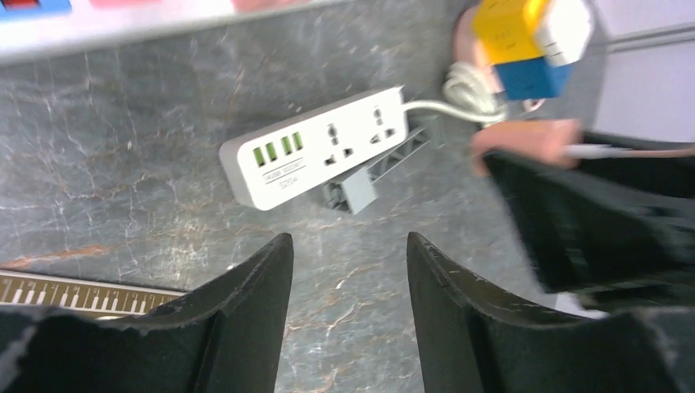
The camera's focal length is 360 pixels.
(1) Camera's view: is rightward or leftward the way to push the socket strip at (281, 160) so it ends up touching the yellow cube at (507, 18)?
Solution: rightward
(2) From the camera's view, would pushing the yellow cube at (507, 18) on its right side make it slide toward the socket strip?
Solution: yes
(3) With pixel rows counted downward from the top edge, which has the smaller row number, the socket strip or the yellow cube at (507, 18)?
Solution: the yellow cube
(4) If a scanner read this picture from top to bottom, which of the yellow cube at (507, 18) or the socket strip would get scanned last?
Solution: the socket strip
